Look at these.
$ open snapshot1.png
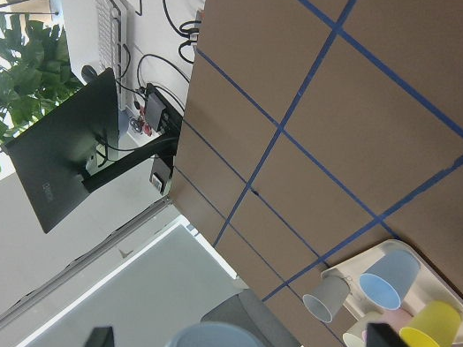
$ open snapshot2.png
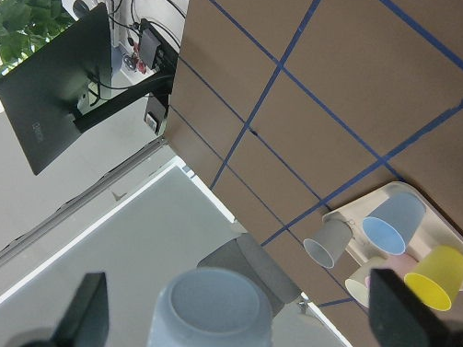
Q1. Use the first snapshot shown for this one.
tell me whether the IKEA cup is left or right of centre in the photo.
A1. Right

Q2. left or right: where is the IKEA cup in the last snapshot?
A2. Right

